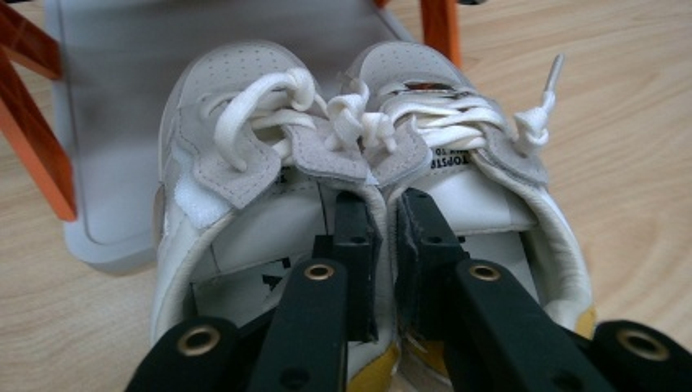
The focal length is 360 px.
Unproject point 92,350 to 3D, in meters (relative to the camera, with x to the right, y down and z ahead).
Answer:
(-0.114, 0.069, 0.158)

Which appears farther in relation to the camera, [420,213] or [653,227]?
[653,227]

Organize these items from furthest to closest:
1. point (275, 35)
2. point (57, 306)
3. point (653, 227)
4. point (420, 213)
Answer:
point (275, 35) > point (653, 227) > point (57, 306) > point (420, 213)

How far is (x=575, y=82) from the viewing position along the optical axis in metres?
0.27

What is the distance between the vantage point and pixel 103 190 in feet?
0.62

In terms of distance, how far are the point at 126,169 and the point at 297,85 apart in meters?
0.15

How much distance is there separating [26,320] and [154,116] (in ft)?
0.40

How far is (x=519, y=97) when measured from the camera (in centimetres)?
25.9

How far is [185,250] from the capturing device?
8.4 centimetres

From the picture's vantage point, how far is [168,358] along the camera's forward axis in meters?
0.05

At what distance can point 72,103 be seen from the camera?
0.715 feet

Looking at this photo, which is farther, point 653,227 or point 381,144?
point 653,227

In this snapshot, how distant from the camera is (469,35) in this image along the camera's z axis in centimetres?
29.3

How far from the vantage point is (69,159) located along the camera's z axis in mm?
193

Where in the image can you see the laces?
(359, 115)

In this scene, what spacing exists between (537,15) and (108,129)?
352 mm

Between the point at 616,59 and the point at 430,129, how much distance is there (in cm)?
28.2

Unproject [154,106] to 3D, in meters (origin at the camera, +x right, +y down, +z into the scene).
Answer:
(-0.120, -0.056, 0.221)
